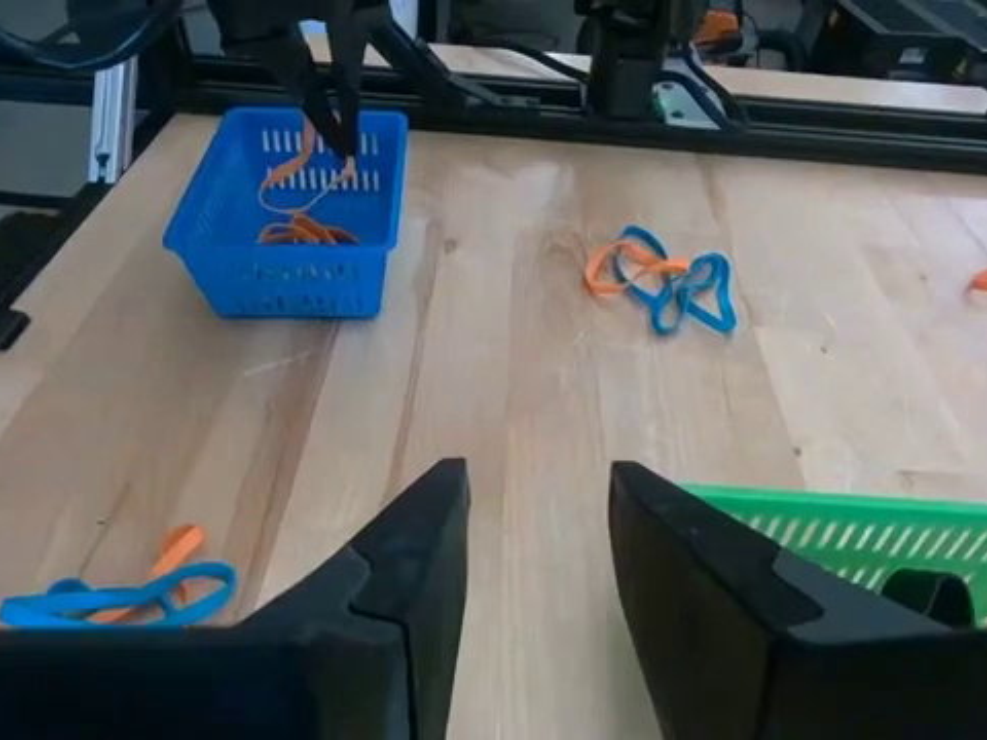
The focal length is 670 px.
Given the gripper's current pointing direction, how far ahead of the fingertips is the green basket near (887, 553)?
about 0.111 m
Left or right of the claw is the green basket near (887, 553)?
right
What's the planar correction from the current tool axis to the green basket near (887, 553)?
0.141 m right, 0.094 m down
